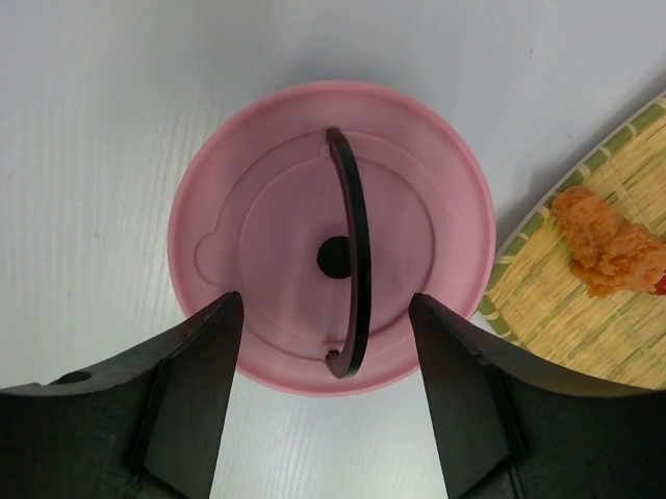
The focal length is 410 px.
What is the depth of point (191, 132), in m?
0.200
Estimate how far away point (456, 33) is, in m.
0.197
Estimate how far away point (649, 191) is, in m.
0.225
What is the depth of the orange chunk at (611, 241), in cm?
20.8
